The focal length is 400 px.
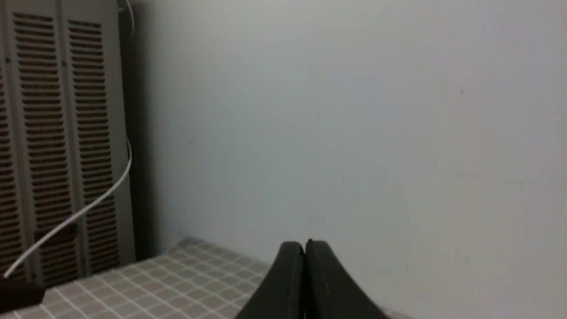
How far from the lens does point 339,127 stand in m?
0.667

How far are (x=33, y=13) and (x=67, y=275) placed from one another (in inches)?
23.94

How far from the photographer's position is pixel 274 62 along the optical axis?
743mm

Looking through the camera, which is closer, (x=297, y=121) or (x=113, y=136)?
(x=297, y=121)

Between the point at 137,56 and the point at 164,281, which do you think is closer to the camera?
the point at 164,281

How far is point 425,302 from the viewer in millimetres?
105

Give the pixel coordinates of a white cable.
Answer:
[75,216]

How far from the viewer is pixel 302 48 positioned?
69.3 centimetres

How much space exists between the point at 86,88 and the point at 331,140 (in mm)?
650

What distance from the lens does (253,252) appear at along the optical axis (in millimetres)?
878

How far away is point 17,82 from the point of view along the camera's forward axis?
0.853m

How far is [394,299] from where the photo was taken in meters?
0.648

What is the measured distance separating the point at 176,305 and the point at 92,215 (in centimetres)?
47.2

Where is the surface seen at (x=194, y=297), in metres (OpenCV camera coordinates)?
(-0.156, 0.237, 0.707)

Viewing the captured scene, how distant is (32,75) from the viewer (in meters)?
0.875

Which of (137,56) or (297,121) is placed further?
(137,56)

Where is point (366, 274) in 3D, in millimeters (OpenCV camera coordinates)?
(140, 188, 681)

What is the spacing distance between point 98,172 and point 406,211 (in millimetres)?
782

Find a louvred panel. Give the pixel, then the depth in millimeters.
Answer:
(53, 145), 929 millimeters
